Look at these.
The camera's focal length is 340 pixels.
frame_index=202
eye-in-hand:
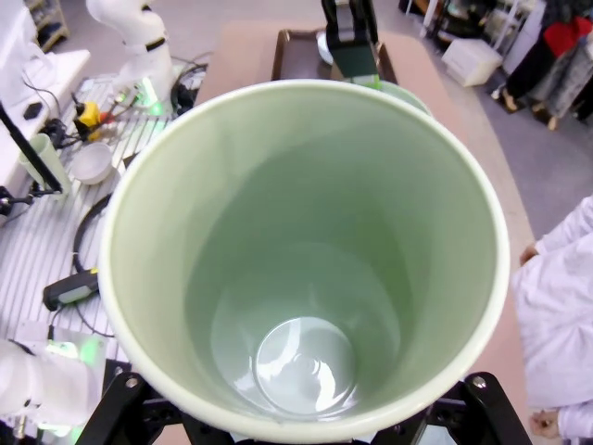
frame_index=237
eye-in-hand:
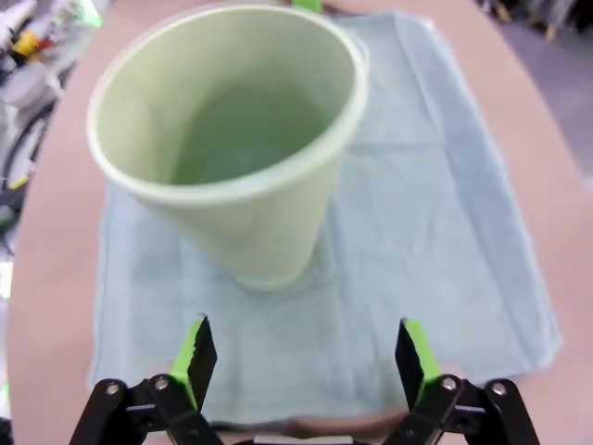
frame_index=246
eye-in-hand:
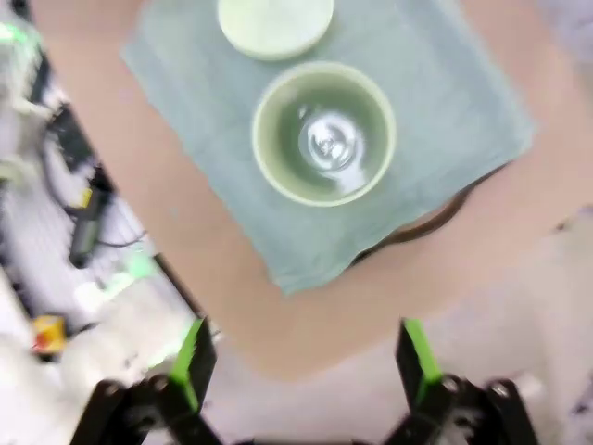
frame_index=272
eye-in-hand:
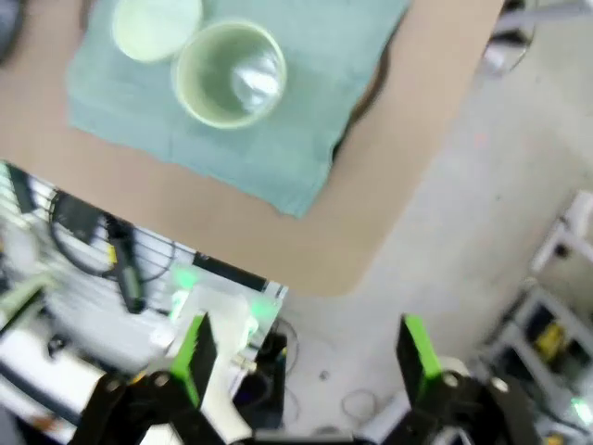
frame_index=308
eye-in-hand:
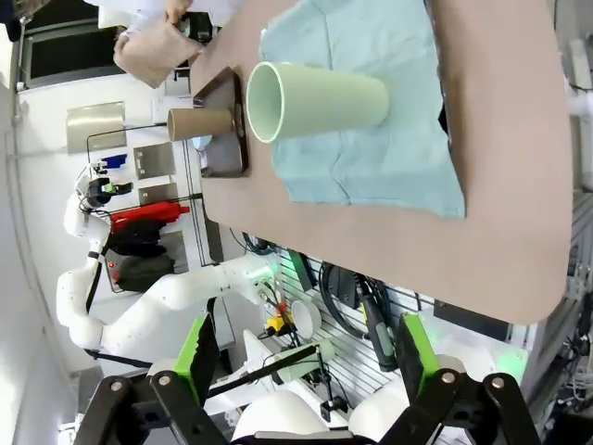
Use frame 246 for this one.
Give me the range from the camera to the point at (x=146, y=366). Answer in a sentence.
That's 0.46 metres.

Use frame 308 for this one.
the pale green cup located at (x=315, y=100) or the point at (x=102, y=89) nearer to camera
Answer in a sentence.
The pale green cup located at (x=315, y=100) is the nearer one.

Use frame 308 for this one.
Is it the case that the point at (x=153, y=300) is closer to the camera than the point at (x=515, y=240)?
No.

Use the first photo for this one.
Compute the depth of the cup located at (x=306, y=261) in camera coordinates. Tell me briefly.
Roughly 0.16 metres from the viewpoint.

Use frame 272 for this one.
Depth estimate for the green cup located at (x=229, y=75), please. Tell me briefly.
Roughly 0.38 metres.

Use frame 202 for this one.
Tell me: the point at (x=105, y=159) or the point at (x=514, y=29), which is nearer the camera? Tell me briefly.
The point at (x=105, y=159), it seems.

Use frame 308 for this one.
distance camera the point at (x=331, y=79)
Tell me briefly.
0.33 metres from the camera.

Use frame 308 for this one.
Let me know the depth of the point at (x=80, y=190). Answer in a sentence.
Its depth is about 0.95 metres.

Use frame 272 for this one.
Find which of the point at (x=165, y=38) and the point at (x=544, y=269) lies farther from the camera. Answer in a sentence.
I'd go with the point at (x=544, y=269).

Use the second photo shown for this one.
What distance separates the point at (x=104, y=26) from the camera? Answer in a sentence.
That's 0.37 metres.

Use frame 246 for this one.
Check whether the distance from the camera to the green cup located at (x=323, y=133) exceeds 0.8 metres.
No.

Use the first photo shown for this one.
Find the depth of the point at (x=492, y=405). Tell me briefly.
Estimated at 0.08 metres.

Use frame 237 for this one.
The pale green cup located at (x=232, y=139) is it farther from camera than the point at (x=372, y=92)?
No.

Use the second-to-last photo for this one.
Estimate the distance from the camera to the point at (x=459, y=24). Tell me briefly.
0.35 metres.

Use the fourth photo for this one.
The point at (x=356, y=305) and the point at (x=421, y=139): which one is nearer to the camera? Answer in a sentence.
The nearer one is the point at (x=421, y=139).

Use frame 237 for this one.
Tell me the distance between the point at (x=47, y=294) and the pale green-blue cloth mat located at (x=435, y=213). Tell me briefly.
Looks like 0.33 metres.

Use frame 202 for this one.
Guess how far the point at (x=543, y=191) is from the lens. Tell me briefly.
Around 1.83 metres.

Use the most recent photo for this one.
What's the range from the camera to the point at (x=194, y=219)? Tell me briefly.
Approximately 4.49 metres.

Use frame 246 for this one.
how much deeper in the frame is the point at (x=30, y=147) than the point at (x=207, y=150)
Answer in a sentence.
The point at (x=30, y=147) is farther by 0.18 metres.

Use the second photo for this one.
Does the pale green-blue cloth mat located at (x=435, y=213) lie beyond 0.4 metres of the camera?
No.

